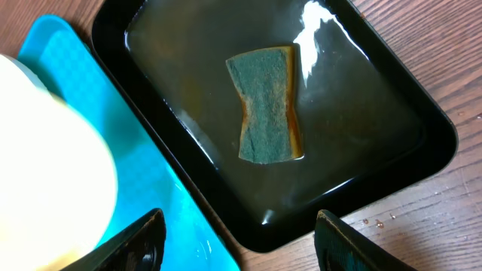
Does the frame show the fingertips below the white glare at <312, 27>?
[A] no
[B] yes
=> [B]
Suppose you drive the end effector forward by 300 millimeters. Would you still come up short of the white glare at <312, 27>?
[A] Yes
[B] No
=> [B]
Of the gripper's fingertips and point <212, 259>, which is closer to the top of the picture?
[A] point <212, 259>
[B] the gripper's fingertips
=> [B]
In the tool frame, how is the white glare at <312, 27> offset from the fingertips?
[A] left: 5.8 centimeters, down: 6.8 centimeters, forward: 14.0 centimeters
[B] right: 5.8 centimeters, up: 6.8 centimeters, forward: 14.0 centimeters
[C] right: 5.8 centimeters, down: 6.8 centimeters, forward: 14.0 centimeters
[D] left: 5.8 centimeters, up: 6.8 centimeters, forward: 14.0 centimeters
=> [B]
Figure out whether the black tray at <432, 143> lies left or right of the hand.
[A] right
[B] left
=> [A]
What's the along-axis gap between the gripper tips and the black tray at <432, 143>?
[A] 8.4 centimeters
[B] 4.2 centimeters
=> [A]
